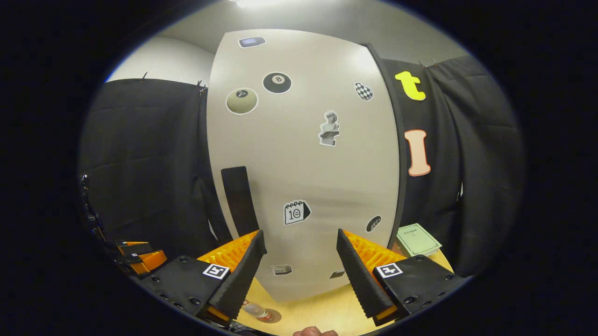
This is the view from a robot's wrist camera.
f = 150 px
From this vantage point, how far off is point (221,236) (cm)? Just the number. 107.4
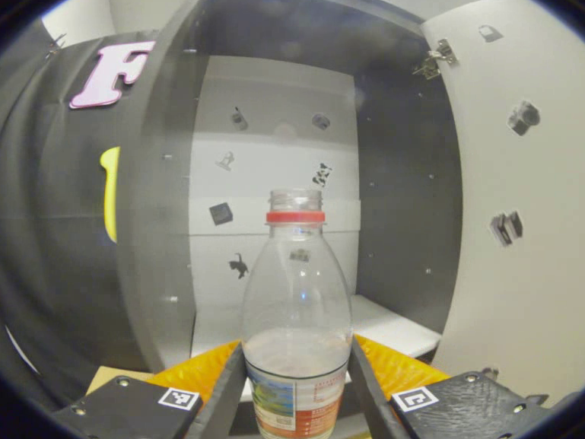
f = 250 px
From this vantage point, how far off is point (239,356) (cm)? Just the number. 11.4
